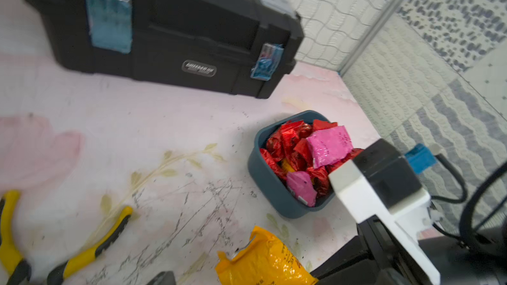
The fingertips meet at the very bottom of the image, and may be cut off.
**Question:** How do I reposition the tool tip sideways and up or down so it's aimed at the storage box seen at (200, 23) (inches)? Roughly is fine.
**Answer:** Left by 5 in and up by 5 in.

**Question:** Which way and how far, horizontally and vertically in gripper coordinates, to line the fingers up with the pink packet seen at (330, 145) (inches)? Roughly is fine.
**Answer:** Right by 4 in and down by 3 in.

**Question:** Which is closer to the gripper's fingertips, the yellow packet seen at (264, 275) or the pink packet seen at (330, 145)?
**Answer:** The yellow packet.

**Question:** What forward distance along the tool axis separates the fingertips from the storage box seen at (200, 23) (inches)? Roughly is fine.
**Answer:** Roughly 13 in.

